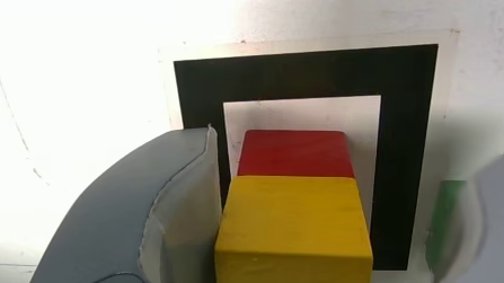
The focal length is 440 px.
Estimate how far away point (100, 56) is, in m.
0.18
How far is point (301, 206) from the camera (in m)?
0.13
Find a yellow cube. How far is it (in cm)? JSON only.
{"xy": [293, 240], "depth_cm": 11.8}
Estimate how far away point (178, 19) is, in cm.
16.6
